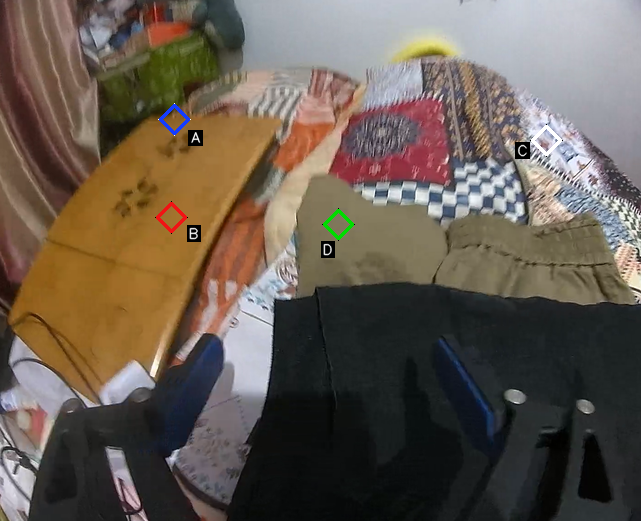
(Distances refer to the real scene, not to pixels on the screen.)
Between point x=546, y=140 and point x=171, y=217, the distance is fifty-eight centimetres.
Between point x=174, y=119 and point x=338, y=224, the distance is fifty-one centimetres.
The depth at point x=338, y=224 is eighteen centimetres.
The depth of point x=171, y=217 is thirty-two centimetres.
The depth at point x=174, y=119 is forty-eight centimetres.
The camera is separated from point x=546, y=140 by thirty-two centimetres.
